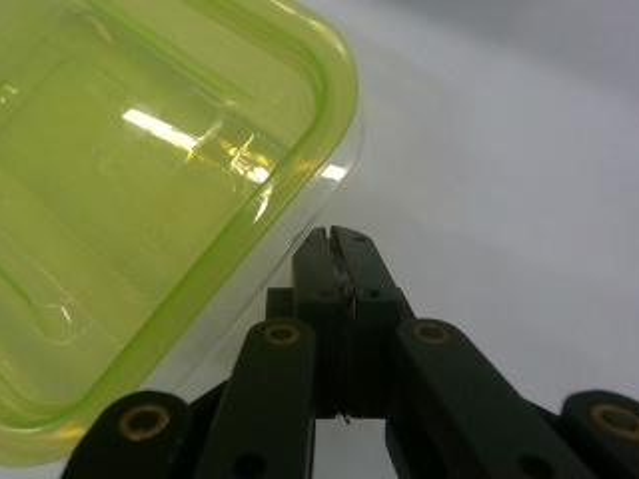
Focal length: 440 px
depth from camera for the spot at pixel x=82, y=46
Give it in centimeters. Digits only. 16.2
How far off is the spot at pixel x=180, y=410 from the green container at x=68, y=200 (centimeters)? Digits only. 12.0
Distance of the green container at x=68, y=200 from the lens (centimeters)? Digits only. 14.6
So how far away from us is the spot at pixel x=308, y=292 in this picture (centimeters)? Digits only. 7.9
